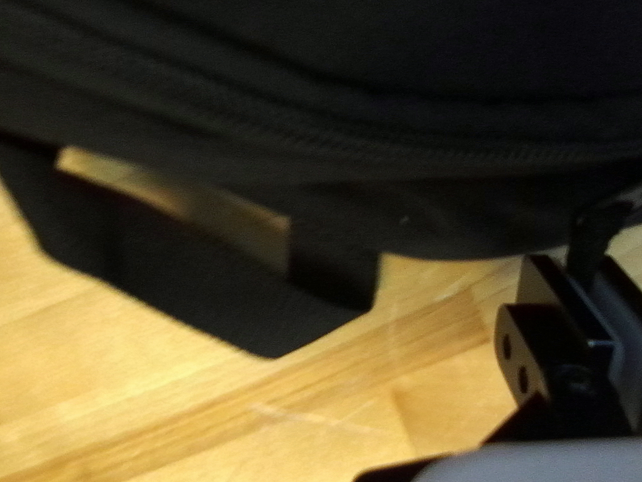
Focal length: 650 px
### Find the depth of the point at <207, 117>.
4.2 inches

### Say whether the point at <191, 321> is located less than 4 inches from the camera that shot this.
nope

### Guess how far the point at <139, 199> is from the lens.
7.3 inches

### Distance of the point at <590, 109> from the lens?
4.7 inches

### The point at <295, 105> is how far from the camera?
4.2 inches

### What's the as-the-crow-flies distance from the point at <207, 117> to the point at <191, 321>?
3.4 inches

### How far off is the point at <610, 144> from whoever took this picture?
4.8 inches

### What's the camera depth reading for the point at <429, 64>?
4.4 inches

